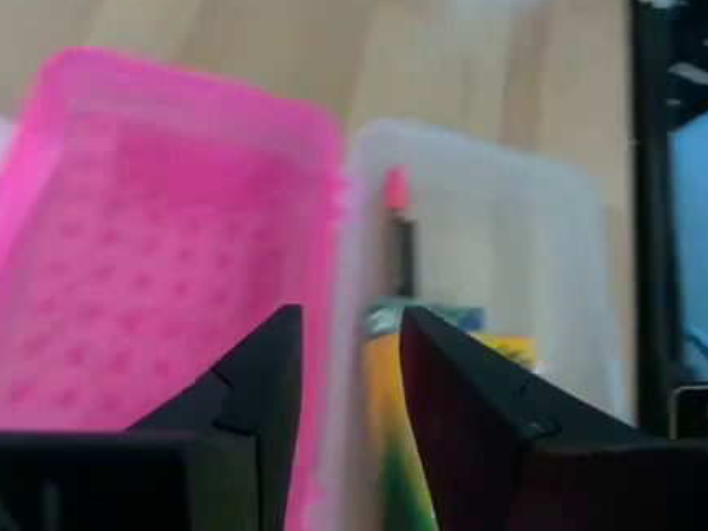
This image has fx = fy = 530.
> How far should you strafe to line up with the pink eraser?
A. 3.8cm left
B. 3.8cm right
B.
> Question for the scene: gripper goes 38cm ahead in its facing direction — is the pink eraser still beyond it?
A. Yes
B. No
B.
